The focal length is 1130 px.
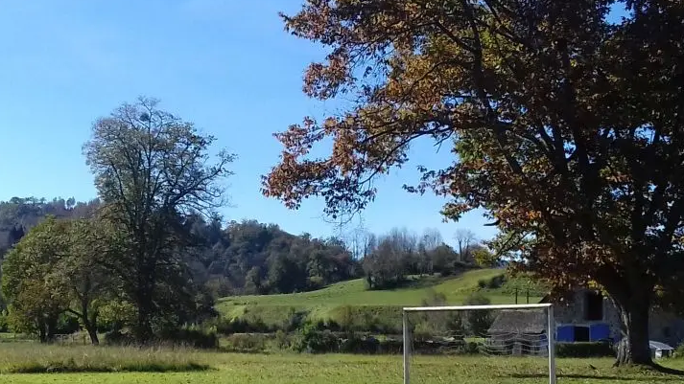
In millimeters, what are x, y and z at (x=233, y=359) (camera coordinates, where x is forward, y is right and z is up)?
(42056, -4072, -6304)

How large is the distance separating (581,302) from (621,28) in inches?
619

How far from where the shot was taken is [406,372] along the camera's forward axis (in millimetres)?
27477

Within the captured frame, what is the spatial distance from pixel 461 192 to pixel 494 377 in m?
7.27

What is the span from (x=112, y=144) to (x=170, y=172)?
12.6ft

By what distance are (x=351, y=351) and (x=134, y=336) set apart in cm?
1632

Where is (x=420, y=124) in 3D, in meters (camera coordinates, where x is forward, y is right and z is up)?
(34.21, 2.35, 2.03)

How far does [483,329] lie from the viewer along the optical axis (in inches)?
2774

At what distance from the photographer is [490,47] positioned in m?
35.7

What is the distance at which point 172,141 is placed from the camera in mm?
67961

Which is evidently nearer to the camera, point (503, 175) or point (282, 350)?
point (503, 175)

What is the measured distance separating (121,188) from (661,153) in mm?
39914

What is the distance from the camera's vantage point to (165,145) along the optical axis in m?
67.8

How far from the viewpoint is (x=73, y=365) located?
3483 centimetres

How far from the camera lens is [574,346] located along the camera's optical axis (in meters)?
58.9

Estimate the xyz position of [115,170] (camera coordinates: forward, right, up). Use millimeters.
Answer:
(67592, -13642, 1270)

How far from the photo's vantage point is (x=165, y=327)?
67.3 meters

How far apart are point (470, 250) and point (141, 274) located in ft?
99.6

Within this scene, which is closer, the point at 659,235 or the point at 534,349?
the point at 659,235

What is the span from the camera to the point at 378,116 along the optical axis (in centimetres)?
3403

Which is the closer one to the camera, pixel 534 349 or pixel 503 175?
pixel 503 175
